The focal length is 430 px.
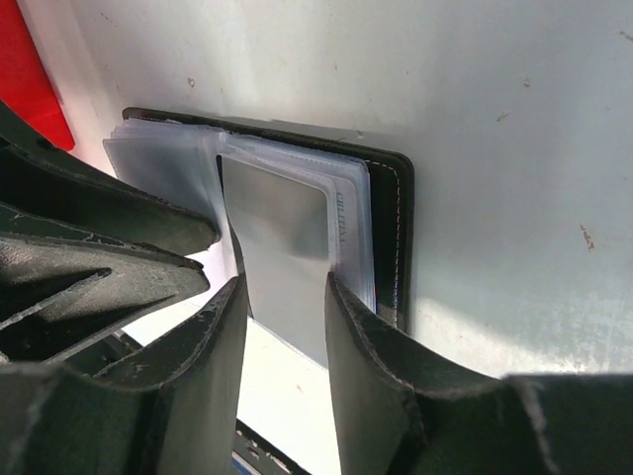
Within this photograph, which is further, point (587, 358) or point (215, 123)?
point (215, 123)

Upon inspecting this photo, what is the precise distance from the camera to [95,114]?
24.0 centimetres

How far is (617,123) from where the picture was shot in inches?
3.41

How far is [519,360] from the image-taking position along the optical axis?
12.8 centimetres

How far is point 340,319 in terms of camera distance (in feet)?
0.354

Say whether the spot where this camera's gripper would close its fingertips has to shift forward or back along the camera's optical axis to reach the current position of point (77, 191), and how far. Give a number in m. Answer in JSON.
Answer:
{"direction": "forward", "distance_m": 0.019}

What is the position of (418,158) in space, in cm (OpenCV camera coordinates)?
(2.8, -2.1, 11.8)

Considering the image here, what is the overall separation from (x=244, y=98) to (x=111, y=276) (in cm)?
8.3

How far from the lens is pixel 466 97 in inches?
4.04

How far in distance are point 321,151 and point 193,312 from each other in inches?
7.54

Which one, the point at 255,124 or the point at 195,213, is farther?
the point at 195,213

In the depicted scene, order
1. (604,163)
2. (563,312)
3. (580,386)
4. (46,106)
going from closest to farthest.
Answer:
(580,386), (604,163), (563,312), (46,106)

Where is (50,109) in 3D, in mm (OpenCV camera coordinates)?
(-171, -83, 263)

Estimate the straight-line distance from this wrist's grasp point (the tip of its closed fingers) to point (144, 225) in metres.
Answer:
0.073

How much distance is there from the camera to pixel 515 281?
0.117 m

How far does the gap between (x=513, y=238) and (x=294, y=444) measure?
0.219 meters

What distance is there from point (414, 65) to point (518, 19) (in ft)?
0.082

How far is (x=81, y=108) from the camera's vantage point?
24.8cm

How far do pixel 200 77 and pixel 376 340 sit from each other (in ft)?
0.408

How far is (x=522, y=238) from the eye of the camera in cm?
11.0

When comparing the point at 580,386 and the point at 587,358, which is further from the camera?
the point at 587,358

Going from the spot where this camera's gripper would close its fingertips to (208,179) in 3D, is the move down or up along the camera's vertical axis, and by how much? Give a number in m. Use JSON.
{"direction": "up", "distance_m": 0.041}

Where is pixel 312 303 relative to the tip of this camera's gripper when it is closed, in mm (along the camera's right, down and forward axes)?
(9, 9, 18)

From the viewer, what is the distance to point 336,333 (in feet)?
0.380

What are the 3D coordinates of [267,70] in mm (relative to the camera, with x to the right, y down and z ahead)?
(-16, -55, 139)

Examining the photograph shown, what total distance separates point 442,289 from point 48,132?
26.3 centimetres

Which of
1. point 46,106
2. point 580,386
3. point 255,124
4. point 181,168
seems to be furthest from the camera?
point 46,106
